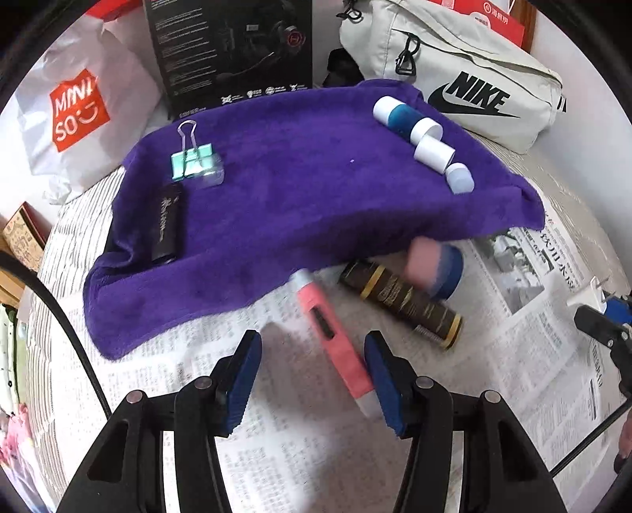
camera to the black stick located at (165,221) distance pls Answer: 154 millimeters
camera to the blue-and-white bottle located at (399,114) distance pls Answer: 199 millimeters
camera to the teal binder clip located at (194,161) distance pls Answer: 187 millimeters
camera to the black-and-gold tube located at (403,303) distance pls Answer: 127 millimeters
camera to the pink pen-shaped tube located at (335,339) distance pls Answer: 116 millimeters
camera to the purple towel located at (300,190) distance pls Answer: 178 millimeters
